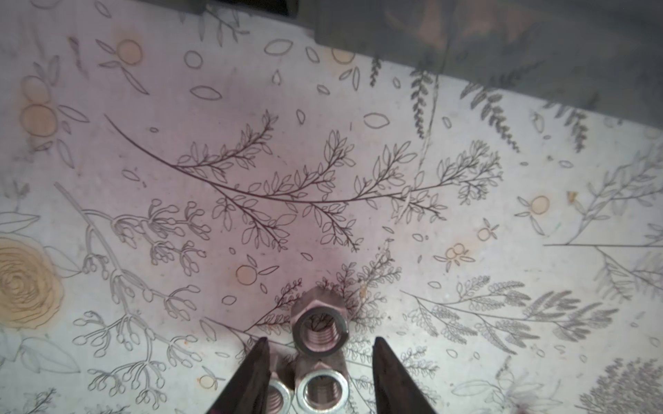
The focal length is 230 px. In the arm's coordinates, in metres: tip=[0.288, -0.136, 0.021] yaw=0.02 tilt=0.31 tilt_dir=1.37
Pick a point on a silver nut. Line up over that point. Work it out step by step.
Silver nut: at (279, 390)
Where the gripper would land: (319, 343)
Offset right in the picture ~ -0.016 m
Offset up in the picture ~ -0.019 m
Picture right, in the arm's axes = (cos(yaw), sin(yaw)) = (cos(0.02), sin(0.02)) = (1.000, 0.020)
Picture up, in the arm's axes = (-sin(yaw), cos(yaw)) = (-0.020, 1.000)
Move = offset right * picture right + offset up * picture up = -0.016 * (1.000, 0.020) + (-0.019) * (-0.020, 1.000) = (-0.016, -0.019) m
Target = tip + move = (0.288, -0.136) + (-0.016, -0.019) = (0.272, -0.155) m
Distance to move = sqrt((-0.016)**2 + (-0.019)**2) = 0.025 m
Lined up before the move (within 0.02 m)? 0.025 >= 0.02, so no
